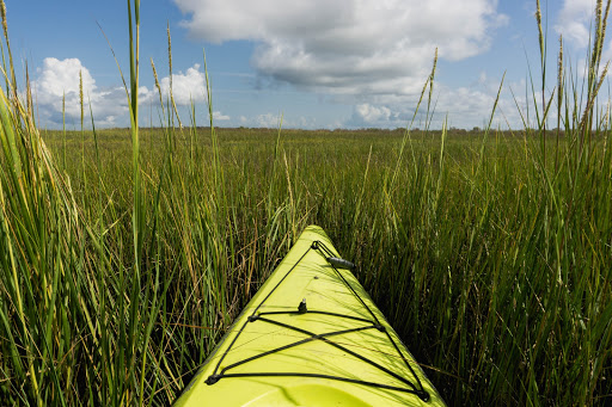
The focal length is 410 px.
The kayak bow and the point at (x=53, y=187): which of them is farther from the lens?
The kayak bow.
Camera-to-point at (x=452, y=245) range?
1050 mm.
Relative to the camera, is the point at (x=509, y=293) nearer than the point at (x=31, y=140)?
No.
